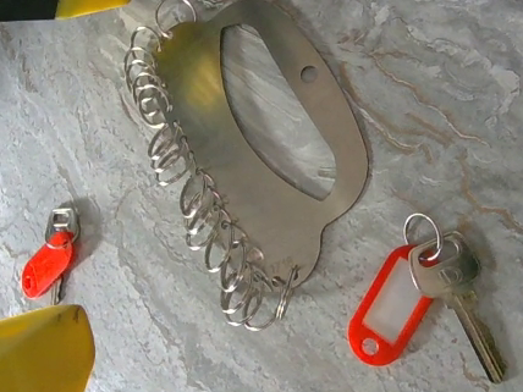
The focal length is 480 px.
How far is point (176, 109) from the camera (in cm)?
24.8
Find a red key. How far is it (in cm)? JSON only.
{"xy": [49, 263], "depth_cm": 25.8}
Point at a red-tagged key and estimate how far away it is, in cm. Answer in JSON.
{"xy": [384, 324], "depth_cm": 18.1}
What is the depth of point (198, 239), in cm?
22.8
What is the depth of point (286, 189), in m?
0.212
